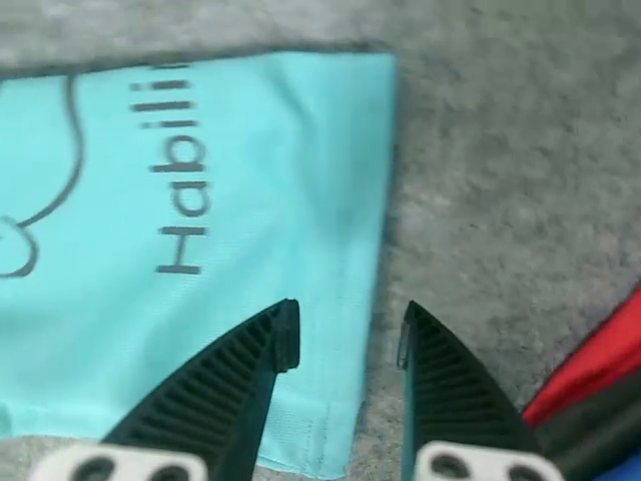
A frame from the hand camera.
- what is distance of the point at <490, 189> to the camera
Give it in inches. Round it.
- 6 in
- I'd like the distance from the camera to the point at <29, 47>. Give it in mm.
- 144 mm
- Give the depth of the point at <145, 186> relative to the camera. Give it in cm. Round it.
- 16 cm
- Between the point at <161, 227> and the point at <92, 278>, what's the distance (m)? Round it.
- 0.04 m
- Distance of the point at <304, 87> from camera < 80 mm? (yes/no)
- no
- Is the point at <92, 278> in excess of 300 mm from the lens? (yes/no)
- no
